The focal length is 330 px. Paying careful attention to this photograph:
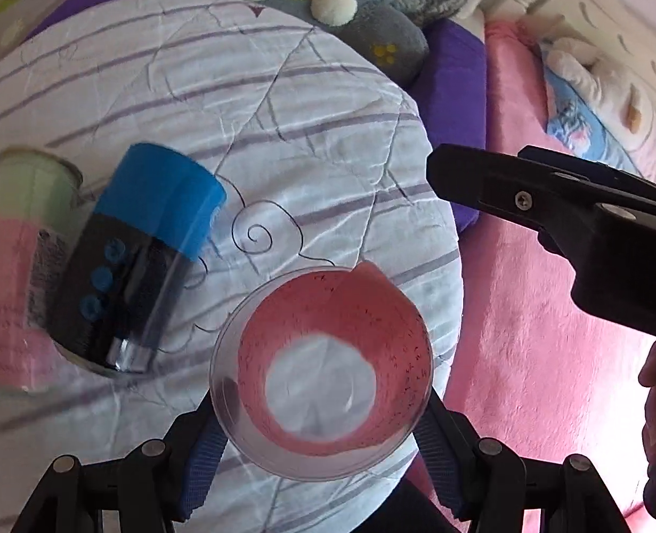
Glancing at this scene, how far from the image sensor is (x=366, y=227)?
232mm

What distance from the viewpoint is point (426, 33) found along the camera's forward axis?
0.616 meters

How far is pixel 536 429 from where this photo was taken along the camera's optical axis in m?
0.432

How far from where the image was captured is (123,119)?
0.195m

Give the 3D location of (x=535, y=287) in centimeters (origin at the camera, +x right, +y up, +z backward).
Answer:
(36.1, -2.7, -49.0)

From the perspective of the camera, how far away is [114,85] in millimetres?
196

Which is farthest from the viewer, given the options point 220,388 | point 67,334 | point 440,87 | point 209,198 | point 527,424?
point 440,87

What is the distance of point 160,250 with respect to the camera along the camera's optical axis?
0.138 m

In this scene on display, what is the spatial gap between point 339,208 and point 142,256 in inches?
5.41

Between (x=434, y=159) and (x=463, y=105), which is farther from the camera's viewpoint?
(x=463, y=105)

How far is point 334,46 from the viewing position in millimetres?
268

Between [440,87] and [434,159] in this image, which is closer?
[434,159]

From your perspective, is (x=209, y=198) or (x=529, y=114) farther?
(x=529, y=114)

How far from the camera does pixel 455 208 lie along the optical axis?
485 millimetres

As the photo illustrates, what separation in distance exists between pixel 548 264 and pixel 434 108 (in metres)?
0.344

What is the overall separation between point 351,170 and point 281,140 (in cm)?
5.6

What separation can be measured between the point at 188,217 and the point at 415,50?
0.637 m

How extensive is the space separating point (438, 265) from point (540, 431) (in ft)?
1.469

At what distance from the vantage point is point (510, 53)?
2.170ft

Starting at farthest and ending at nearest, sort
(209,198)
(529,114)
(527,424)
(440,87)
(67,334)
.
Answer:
1. (529,114)
2. (440,87)
3. (527,424)
4. (209,198)
5. (67,334)

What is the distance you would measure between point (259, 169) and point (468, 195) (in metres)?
0.160

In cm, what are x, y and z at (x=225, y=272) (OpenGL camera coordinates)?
(-6.4, -0.3, -19.7)

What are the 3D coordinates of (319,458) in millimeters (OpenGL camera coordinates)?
(-2, -54, -82)
